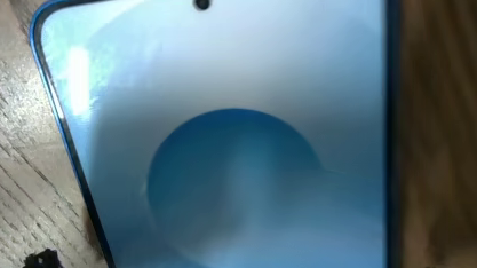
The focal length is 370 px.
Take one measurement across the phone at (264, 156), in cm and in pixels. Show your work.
True size: about 8.1 cm
Edge pixels: (71, 156), (390, 156)
Size in the image = 390 - 71 = 319 px
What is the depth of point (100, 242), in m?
0.106
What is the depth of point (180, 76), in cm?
8.5
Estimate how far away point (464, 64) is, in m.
0.089
